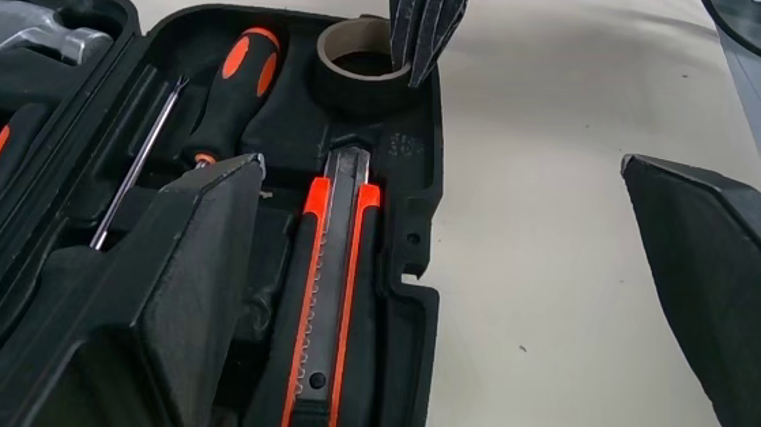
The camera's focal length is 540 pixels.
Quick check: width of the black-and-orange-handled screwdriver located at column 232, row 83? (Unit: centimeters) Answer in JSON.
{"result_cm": 2.3}
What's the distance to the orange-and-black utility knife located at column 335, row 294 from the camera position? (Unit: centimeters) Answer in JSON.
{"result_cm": 19.1}
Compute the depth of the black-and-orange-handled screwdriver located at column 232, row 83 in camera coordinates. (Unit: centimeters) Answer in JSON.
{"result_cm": 24.4}
